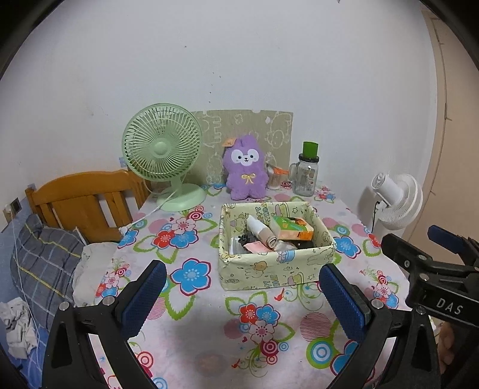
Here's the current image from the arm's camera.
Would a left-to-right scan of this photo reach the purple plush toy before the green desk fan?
No.

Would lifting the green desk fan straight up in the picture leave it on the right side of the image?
No.

